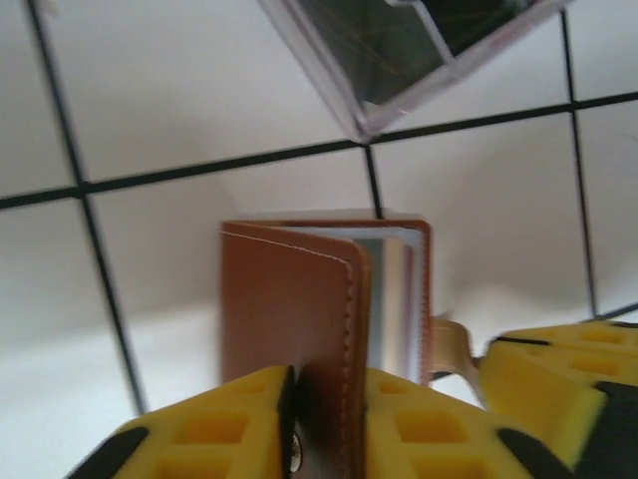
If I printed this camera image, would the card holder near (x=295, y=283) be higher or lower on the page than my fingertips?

Higher

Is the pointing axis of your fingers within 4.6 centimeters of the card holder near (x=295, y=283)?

Yes

